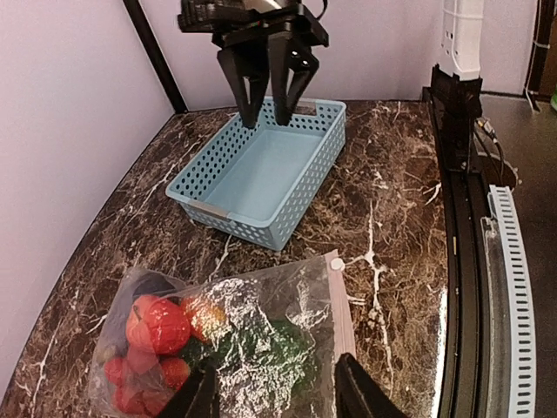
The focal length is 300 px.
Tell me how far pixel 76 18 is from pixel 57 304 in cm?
65.0

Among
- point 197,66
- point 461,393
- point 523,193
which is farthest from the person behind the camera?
point 197,66

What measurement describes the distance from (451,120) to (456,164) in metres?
0.077

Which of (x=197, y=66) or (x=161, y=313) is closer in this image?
(x=161, y=313)

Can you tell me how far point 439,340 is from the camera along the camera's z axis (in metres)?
0.294

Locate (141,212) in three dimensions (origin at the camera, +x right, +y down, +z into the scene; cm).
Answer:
(-27.0, 0.5, 58.0)

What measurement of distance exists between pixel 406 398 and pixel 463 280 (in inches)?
6.65

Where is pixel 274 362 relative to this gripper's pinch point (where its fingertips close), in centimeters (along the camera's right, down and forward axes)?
(0.1, 11.0, 20.1)

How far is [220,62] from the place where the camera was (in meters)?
0.256

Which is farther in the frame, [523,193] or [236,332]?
[523,193]

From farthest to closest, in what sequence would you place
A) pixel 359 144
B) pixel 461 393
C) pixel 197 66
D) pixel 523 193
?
pixel 197 66 → pixel 359 144 → pixel 523 193 → pixel 461 393

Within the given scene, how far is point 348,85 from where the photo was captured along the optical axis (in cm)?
70.8

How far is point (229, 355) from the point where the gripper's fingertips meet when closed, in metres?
0.233

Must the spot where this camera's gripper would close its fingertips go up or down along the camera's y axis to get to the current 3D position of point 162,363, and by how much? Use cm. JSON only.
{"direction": "down", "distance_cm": 11.6}

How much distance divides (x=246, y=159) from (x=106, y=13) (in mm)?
565

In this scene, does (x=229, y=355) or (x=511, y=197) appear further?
(x=511, y=197)

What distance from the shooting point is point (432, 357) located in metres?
0.284

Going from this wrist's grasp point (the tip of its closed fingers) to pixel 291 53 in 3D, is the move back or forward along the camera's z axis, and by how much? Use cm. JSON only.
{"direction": "forward", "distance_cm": 14.0}

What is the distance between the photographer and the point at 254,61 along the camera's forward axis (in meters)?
0.270

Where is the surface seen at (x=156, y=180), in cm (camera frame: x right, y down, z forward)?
(-26.1, -6.7, 64.0)

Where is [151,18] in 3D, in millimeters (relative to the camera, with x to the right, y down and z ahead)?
(-340, -543, 681)

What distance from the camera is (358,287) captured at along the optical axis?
371 mm

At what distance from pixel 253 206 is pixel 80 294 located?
14.84 inches

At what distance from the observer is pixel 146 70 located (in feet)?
2.478

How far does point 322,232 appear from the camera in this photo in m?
0.442

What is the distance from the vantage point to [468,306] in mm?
307

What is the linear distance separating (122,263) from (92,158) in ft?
0.972
